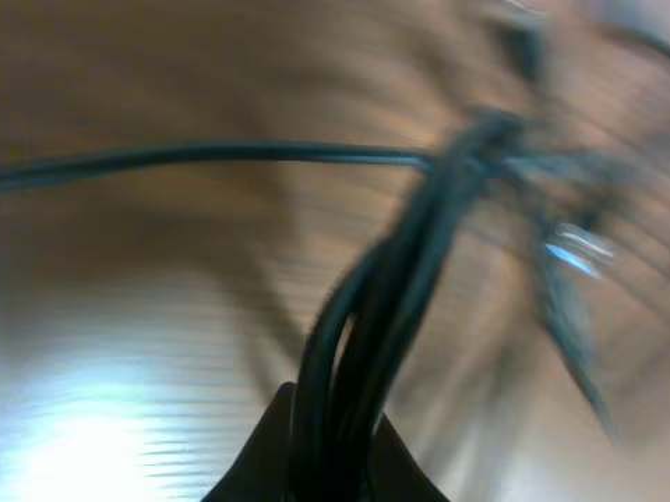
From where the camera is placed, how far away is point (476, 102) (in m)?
0.151

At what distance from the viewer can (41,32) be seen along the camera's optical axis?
0.298 feet

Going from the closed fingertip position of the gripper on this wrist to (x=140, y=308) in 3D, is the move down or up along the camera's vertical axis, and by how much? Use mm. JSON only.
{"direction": "up", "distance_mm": 19}

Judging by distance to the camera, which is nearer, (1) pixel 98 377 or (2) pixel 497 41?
(1) pixel 98 377

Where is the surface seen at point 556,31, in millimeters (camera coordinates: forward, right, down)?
(163, 79, -79)

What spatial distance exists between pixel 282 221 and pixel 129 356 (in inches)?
2.07

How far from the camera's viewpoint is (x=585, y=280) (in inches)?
7.94

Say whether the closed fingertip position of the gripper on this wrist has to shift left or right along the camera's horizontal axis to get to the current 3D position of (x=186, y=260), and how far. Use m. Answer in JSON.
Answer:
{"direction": "left", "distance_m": 0.035}

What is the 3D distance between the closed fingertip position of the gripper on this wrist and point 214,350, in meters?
0.041

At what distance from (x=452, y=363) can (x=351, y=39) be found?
4.60 inches

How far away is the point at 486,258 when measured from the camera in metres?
0.168

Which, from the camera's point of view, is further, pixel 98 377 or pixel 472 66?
pixel 472 66

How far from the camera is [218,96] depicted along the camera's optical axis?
110mm

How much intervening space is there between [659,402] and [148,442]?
0.278 m

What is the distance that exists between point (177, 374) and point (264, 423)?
0.053 m

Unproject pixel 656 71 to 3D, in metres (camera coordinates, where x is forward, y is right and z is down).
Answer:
(0.197, 0.139, -0.078)

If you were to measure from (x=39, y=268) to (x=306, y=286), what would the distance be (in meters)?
0.067

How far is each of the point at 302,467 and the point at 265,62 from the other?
94 mm

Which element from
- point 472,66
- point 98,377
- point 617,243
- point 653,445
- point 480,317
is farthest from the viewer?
point 653,445

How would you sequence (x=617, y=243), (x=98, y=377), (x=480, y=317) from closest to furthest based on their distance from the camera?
(x=98, y=377) → (x=480, y=317) → (x=617, y=243)

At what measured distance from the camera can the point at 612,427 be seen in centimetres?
24.0

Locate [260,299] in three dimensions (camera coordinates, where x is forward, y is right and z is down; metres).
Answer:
(0.126, -0.021, 0.013)

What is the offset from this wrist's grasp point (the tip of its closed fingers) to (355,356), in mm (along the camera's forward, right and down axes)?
(50, 9, 0)

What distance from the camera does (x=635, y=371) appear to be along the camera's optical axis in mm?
241

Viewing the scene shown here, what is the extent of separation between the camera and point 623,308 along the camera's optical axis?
0.726ft

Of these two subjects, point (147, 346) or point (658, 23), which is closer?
point (147, 346)

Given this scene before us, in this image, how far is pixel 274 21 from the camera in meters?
0.113
